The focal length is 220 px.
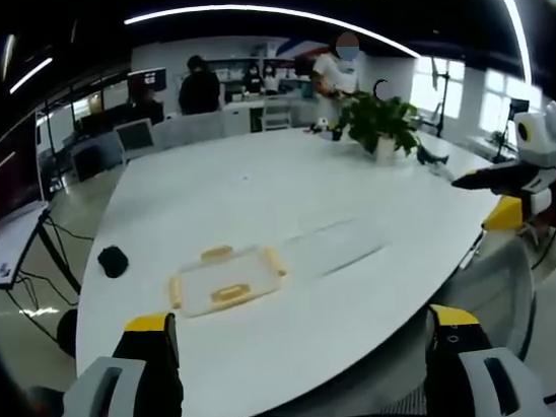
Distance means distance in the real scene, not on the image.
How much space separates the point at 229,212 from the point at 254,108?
8.573 ft

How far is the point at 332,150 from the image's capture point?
929 mm

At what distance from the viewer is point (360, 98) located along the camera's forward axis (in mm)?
783

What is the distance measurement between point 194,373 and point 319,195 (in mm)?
513

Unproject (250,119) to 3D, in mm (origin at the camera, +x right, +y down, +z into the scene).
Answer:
(-408, -1236, 2801)

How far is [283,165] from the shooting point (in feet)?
2.53

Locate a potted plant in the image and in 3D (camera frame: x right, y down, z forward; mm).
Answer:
(379, 124), at (392, -336, 731)

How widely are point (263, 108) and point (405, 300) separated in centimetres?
291.9

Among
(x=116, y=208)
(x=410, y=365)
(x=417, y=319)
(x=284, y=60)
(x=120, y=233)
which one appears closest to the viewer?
(x=410, y=365)

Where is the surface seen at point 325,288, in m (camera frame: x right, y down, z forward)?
(0.076, 0.132, 0.331)

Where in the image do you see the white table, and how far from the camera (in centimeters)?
[275,193], 59.9 centimeters

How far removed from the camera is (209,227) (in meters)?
0.47

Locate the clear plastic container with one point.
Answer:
[226,279]

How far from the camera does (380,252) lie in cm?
39.3

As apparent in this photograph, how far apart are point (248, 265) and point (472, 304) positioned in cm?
38.3

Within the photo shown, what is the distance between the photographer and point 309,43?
429.1cm

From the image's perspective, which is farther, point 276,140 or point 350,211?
point 276,140

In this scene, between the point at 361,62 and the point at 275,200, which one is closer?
the point at 275,200

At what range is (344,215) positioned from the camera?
1.659ft

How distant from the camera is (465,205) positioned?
0.53m
